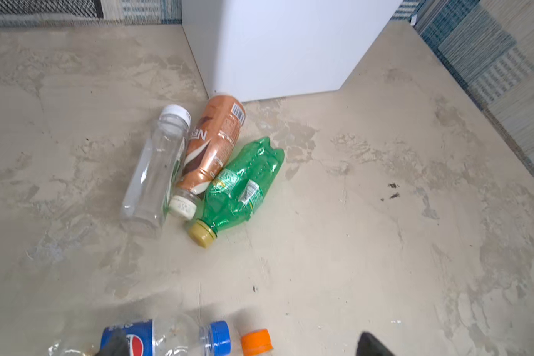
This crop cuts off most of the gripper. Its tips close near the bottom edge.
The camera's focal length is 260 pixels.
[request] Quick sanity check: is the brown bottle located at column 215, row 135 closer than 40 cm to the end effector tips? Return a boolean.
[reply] true
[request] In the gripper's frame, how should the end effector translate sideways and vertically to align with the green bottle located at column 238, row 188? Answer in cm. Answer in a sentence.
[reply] Aligning the claw with the green bottle located at column 238, row 188 in the gripper frame takes 0.2 cm to the left and 5.1 cm down.
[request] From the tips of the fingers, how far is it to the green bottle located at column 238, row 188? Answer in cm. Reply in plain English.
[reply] Straight-line range from the fingertips to the green bottle located at column 238, row 188: 24.1 cm.
